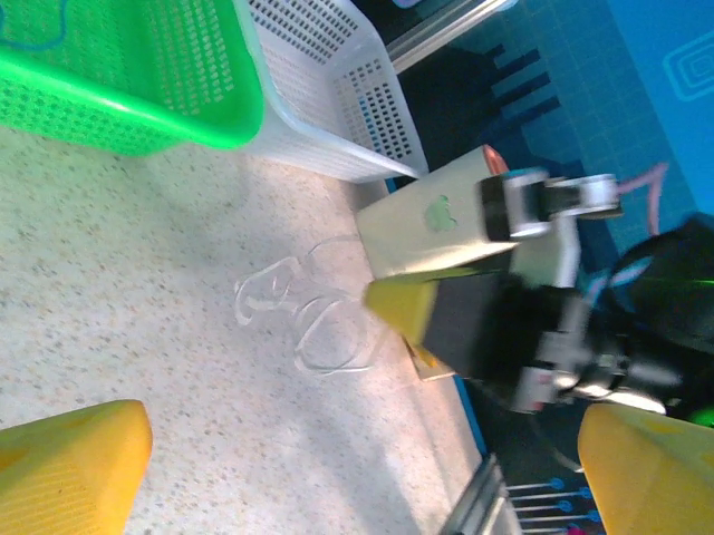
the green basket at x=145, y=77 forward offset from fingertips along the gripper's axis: 33.1 cm
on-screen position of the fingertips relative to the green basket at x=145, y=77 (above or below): below
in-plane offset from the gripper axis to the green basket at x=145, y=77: 18.8 cm to the left, 5.0 cm up
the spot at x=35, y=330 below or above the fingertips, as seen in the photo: above
